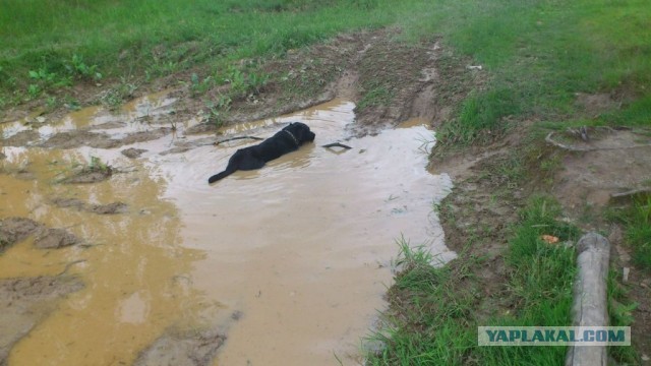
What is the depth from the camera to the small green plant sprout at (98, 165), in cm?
594.9
